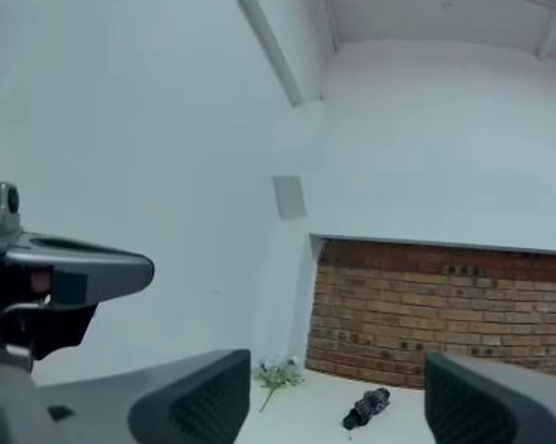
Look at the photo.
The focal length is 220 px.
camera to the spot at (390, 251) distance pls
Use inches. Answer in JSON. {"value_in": 43.1}
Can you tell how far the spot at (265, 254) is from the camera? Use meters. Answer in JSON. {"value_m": 1.091}
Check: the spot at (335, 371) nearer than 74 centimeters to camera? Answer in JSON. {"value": false}
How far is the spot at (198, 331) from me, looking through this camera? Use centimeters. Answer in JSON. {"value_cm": 70.8}
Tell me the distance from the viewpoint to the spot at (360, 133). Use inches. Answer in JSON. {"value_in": 48.9}
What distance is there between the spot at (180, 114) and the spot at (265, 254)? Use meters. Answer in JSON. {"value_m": 0.692}
